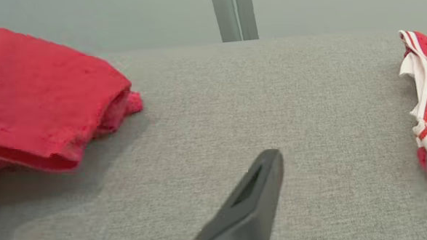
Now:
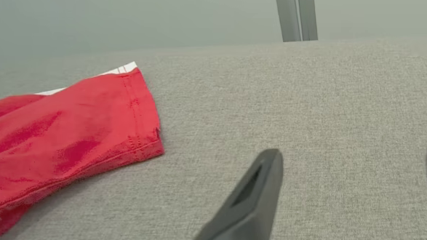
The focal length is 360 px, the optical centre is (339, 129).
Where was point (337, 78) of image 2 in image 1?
[266, 76]
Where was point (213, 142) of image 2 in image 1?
[134, 147]
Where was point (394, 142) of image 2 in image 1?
[317, 135]
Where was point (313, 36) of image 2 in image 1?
[254, 36]
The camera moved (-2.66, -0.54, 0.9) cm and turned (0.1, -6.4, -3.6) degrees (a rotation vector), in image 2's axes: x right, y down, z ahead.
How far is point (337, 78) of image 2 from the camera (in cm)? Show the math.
In image 1: (266, 76)
Lens distortion: small
Without the rotation = (266, 76) rotated by (-0.1, 6.4, 3.6) degrees = (310, 74)
Disparity in x = 310 − 337 = -27 px
Pixels from centre = 310 − 339 = -29 px
Depth = (focal length × move right − pixels from centre × move ahead) ÷ disparity = (360 × (-2.66) − (-29) × 0.9) ÷ (-27) = (-957.6 − (-26.1)) ÷ (-27) = -931.5 ÷ (-27) = 34.5 cm
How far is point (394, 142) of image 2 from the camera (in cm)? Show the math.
In image 1: (317, 135)
Lens distortion: small
Without the rotation = (317, 135) rotated by (-0.1, 6.4, 3.6) degrees = (357, 135)
Disparity in x = 357 − 394 = -37 px
Pixels from centre = 357 − 339 = 18 px
Depth = (focal length × move right − pixels from centre × move ahead) ÷ disparity = (360 × (-2.66) − 18 × 0.9) ÷ (-37) = (-957.6 − 16.2) ÷ (-37) = -973.8 ÷ (-37) = 26.3 cm
